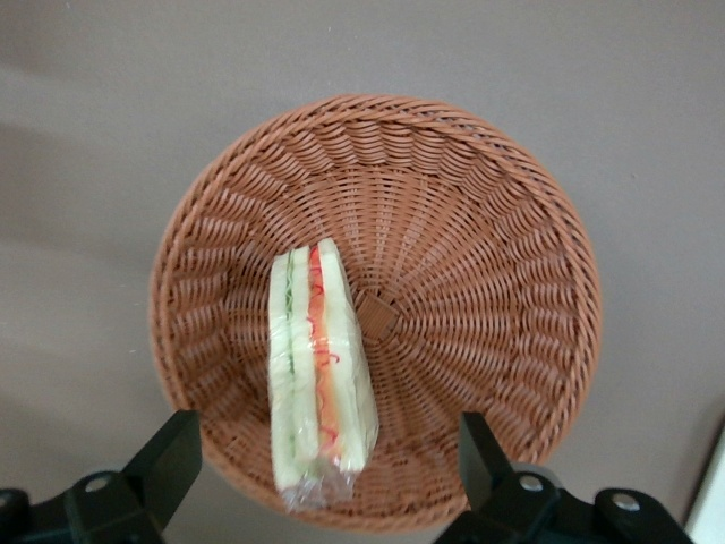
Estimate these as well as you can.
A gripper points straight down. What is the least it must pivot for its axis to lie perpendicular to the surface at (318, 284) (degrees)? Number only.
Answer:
43
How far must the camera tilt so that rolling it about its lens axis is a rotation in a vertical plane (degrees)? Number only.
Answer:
81
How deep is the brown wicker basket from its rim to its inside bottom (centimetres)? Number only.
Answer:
4.3
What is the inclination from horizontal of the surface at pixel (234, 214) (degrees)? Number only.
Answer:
61
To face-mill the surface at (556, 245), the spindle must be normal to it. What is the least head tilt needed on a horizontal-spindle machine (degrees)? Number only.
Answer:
26
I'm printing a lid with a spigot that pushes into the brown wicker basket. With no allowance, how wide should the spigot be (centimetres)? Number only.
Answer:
27.5
